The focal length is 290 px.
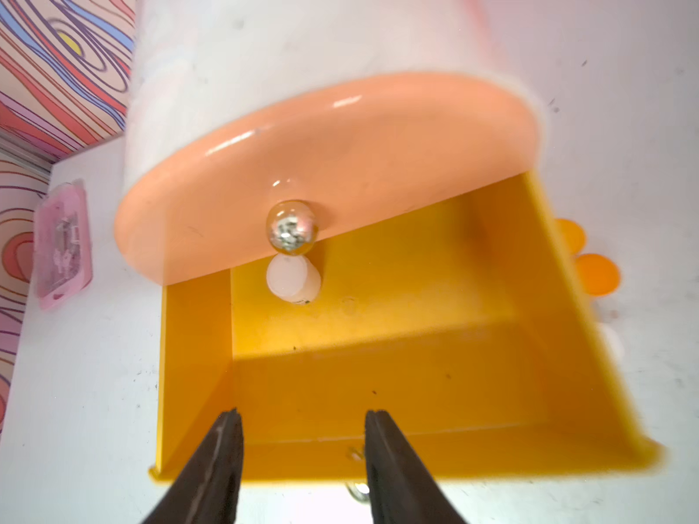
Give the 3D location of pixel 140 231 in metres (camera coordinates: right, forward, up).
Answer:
(-0.096, 0.122, 0.013)

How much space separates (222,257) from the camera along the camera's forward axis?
6.21 inches

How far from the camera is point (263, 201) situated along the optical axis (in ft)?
0.40

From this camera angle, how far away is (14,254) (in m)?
0.47

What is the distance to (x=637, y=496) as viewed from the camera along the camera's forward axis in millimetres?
253

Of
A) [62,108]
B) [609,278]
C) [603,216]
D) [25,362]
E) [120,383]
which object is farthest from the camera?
[62,108]

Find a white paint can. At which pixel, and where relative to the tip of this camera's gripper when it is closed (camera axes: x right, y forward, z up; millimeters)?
(292, 282), offset (-30, 116, 36)

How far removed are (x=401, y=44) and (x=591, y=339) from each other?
0.15 m

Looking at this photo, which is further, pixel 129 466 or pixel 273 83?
pixel 129 466

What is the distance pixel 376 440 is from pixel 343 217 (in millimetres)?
90

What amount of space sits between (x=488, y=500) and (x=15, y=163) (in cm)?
89.0

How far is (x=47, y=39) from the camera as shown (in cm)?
36.3

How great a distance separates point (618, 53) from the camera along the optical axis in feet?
1.11

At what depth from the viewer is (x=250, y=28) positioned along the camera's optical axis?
0.10 metres

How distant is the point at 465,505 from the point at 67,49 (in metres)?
0.72

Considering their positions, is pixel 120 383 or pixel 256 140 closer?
pixel 256 140

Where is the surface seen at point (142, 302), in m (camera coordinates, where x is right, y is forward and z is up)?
(-0.304, 0.392, -0.056)

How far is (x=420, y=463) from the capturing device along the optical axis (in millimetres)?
76
